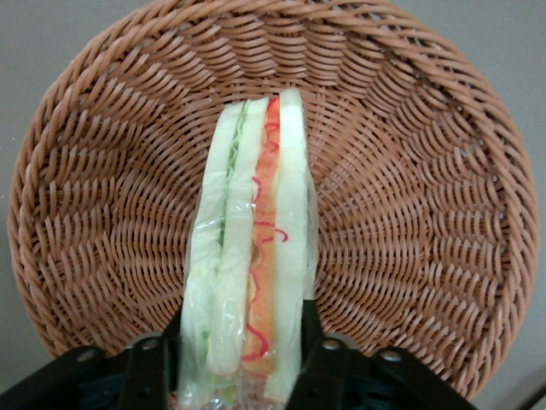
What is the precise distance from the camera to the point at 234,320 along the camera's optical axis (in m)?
0.129

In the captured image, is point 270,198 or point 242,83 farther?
point 242,83

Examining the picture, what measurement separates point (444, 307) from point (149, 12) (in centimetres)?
23.8

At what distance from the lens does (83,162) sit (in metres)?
0.197

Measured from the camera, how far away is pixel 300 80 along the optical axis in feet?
0.650

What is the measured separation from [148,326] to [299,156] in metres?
0.175

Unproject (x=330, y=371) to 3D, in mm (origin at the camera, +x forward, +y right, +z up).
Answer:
(97, 16, -47)

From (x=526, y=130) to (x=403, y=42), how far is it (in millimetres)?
126

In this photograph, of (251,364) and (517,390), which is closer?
(251,364)

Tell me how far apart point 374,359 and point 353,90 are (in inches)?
5.76

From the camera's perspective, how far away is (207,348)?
127 mm

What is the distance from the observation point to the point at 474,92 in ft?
0.508

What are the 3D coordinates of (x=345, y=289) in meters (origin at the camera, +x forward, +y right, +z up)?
(0.230, 0.049, -0.056)

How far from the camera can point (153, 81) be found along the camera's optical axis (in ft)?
0.612

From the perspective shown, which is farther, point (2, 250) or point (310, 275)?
point (2, 250)

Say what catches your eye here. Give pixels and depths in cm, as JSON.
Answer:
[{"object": "basket", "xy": [410, 172], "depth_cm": 21.1}, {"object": "sandwich", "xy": [256, 255], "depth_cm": 14.0}]

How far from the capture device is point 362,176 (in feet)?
0.697

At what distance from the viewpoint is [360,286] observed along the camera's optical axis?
23.0 cm
